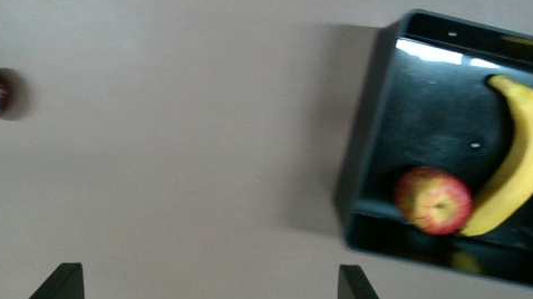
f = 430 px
To center on the apple at (431, 200), the arm must translate right.
The remaining forward travel before the fingers are even with the apple at (431, 200) is two hundred eighty-eight millimetres.
